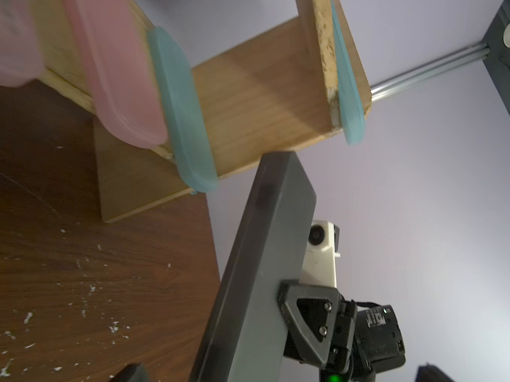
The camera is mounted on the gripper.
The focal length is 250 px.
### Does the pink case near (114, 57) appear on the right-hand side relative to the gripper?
No

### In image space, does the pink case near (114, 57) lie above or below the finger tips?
Above

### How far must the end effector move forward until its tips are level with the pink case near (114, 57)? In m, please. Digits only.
0.217

